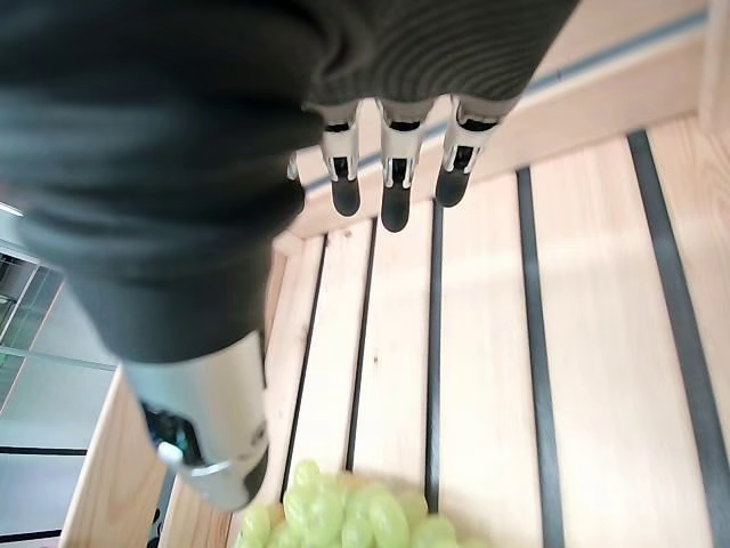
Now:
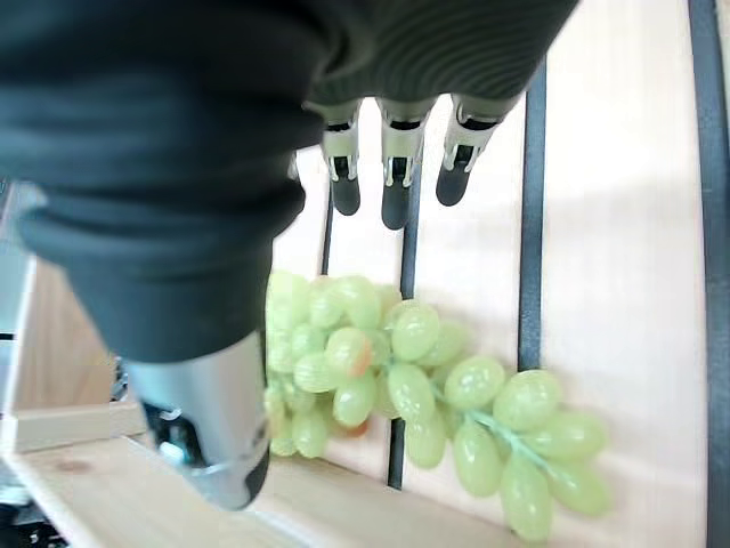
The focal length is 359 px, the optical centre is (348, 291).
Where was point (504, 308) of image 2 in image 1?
[520, 516]
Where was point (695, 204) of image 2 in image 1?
[676, 436]
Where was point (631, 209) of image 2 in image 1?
[621, 432]
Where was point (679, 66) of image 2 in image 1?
[643, 308]
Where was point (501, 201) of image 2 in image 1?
[506, 404]
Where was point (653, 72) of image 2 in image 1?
[621, 309]
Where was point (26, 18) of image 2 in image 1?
on the gripper
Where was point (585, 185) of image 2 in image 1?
[578, 402]
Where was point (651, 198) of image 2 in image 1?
[637, 424]
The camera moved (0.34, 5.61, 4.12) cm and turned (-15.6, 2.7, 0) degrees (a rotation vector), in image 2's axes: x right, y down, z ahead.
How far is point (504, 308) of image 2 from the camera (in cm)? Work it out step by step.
In image 1: (520, 516)
Lens distortion: small
Corrected for the turn = (520, 516) rotated by (15.6, -2.7, 0) degrees = (481, 394)
Parallax in y = 394 - 308 = 86 px
Pixels from centre = 394 - 291 = 103 px
Depth = (focal length · move down - pixels from centre · move ahead) / parallax = (359 · 5.61 - 103 · 4.12) / 86 = (2013.99 - 424.36) / 86 = 1589.63 / 86 = 18.5 cm
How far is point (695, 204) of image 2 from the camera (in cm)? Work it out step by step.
In image 1: (676, 436)
Lens distortion: small
Corrected for the turn = (676, 436) rotated by (15.6, -2.7, 0) degrees = (626, 328)
Parallax in y = 328 - 204 = 124 px
Pixels from centre = 328 - 291 = 37 px
Depth = (focal length · move down - pixels from centre · move ahead) / parallax = (359 · 5.61 - 37 · 4.12) / 124 = (2013.99 - 152.44) / 124 = 1861.55 / 124 = 15.0 cm
